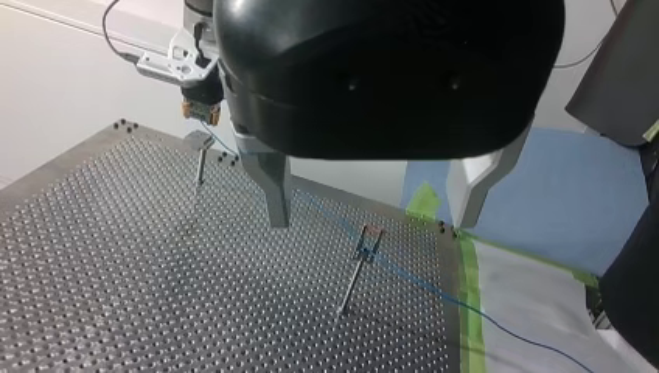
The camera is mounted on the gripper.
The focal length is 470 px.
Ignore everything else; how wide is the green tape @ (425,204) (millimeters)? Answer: 63 mm wide.
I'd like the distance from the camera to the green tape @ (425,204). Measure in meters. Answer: 1.108 m or so.
